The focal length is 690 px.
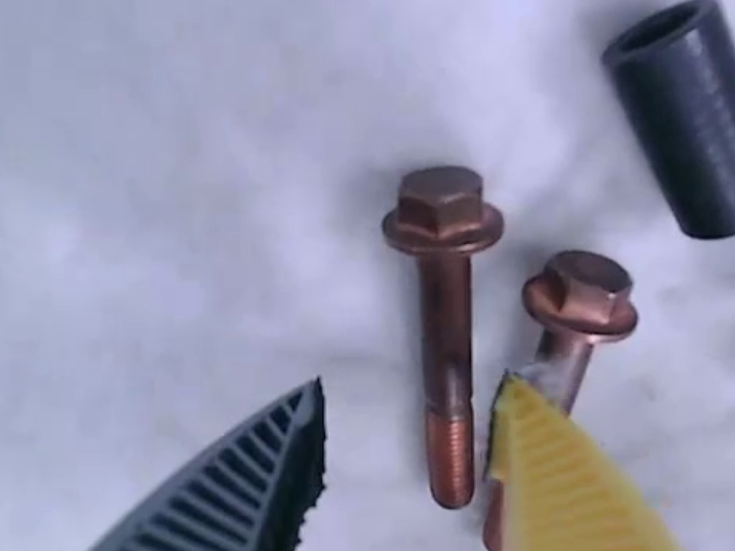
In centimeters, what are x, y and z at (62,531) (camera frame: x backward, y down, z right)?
(-16.1, 5.9, -7.1)

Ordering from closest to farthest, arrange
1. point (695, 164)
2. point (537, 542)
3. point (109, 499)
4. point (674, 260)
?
1. point (537, 542)
2. point (695, 164)
3. point (674, 260)
4. point (109, 499)

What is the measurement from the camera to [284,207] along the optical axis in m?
0.130

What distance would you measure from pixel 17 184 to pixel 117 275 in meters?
0.024

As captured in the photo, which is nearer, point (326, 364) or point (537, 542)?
point (537, 542)

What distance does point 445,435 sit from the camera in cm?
13.8

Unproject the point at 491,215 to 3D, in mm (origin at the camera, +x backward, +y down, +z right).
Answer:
(-117, -10, 21)

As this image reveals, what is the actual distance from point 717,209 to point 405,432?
7.6 centimetres

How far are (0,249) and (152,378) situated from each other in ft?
0.125

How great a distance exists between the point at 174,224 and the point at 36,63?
0.115 feet

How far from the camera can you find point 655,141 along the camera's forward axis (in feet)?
0.368

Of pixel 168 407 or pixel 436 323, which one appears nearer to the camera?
pixel 436 323

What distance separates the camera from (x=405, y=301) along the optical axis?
0.137 metres

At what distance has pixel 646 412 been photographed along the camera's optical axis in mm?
148

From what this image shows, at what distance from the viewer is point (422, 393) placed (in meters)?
0.146

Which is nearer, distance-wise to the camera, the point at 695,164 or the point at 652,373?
the point at 695,164

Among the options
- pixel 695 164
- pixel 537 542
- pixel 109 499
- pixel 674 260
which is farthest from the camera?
pixel 109 499

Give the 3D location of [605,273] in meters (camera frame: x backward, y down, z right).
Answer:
(-0.122, 0.000, 0.042)

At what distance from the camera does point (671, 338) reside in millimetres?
141

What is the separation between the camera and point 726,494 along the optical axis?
15.7 cm

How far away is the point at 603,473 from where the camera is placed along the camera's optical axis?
9.7cm

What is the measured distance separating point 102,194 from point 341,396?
0.203ft

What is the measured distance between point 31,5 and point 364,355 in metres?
0.086
